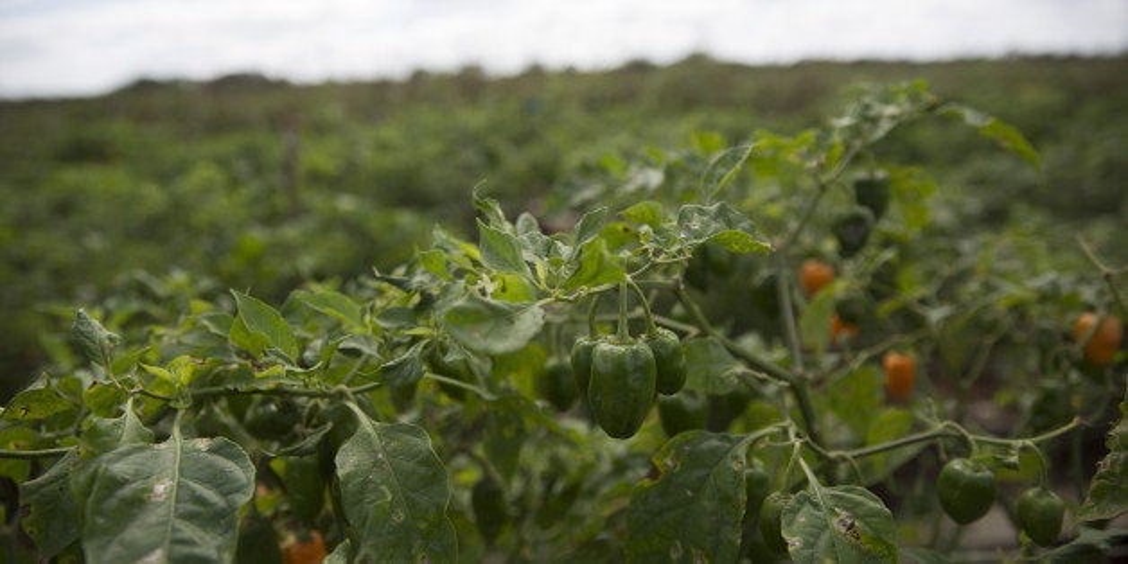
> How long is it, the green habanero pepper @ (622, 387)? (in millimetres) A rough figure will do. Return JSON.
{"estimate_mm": 40}
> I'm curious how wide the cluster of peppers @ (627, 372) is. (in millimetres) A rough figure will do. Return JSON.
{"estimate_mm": 47}
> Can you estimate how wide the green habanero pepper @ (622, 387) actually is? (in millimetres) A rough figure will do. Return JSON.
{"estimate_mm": 27}
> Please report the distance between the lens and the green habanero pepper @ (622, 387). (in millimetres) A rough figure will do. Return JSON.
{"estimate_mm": 468}
